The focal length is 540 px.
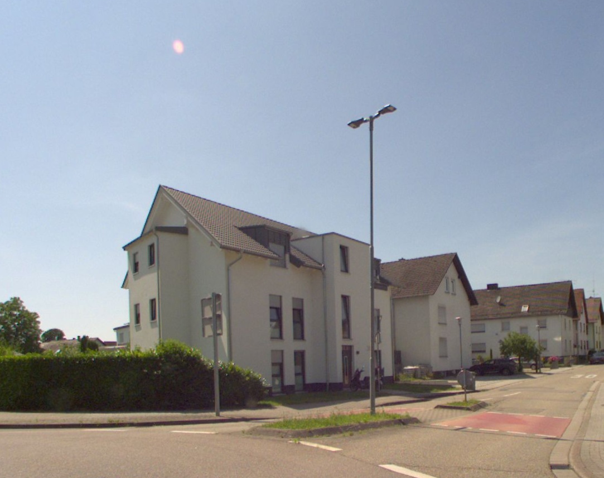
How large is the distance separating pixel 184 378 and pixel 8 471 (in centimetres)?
1188

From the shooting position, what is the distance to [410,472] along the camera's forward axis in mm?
7085

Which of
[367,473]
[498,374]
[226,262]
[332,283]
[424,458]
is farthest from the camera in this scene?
[498,374]

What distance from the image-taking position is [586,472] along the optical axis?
685 cm

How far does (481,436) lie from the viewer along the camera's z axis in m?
11.0

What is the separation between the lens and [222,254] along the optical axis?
84.1ft

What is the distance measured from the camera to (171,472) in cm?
714

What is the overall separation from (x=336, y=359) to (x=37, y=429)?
54.9ft

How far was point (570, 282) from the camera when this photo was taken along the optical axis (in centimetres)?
7207

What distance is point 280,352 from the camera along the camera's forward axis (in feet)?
90.4

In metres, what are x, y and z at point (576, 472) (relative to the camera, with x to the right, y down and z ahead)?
(3.96, 3.24, 7.06)

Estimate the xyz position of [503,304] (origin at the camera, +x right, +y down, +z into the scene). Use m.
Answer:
(28.45, 8.77, 74.26)

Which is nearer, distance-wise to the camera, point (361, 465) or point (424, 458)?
point (361, 465)

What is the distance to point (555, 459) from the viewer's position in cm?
822

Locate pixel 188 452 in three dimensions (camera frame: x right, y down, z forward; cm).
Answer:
(-196, 356, 889)

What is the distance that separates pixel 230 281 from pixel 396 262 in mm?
29261

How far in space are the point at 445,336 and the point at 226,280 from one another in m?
27.0

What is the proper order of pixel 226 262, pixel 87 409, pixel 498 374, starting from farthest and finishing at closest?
pixel 498 374, pixel 226 262, pixel 87 409

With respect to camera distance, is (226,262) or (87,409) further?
(226,262)

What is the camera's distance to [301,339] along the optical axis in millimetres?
29331

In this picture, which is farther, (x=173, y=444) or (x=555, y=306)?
(x=555, y=306)

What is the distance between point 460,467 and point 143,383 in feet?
46.3

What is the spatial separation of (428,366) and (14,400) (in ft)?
101
